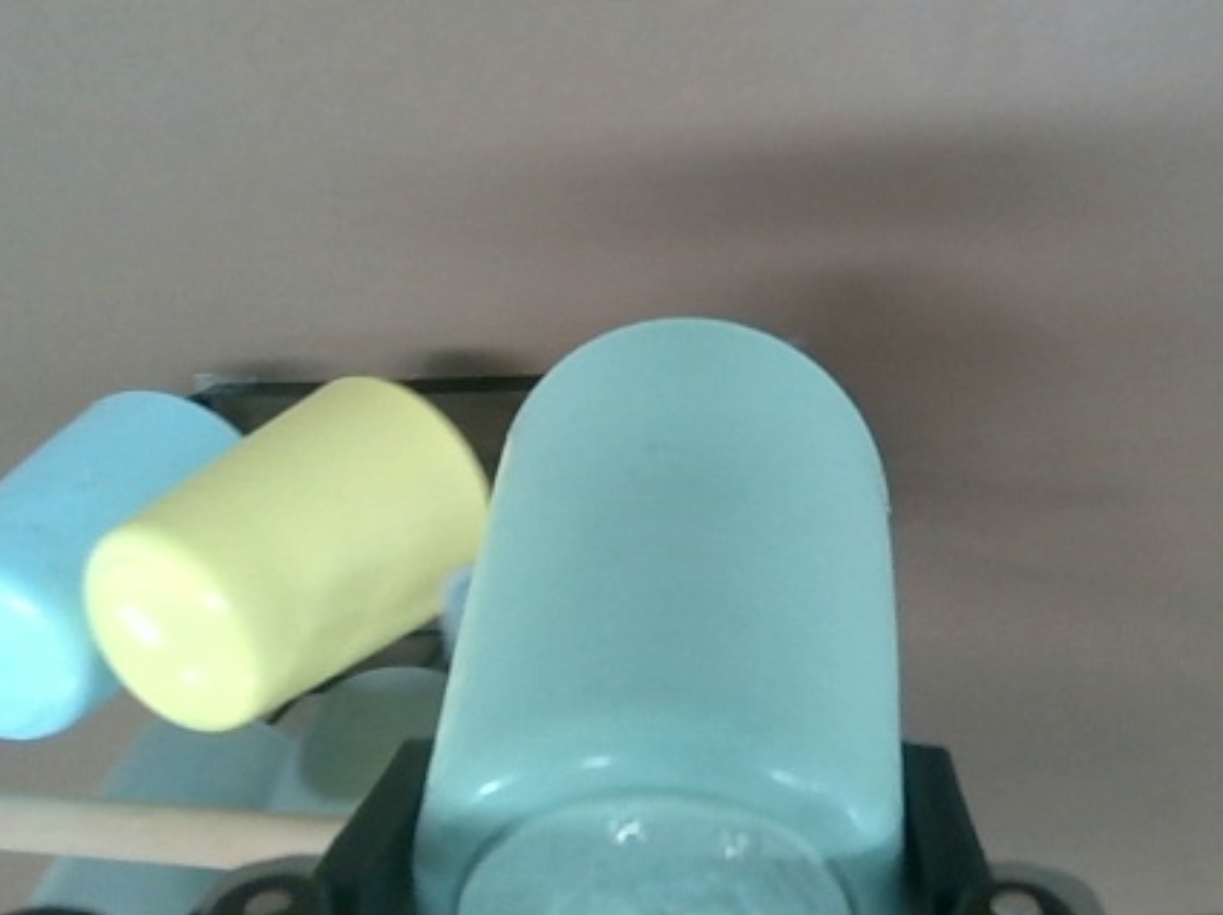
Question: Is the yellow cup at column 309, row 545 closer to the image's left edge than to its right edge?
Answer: Yes.

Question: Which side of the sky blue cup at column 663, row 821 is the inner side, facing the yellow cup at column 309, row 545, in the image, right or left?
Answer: Left.

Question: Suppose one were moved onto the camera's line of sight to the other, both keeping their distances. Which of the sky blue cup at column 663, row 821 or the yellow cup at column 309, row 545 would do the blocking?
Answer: The sky blue cup.

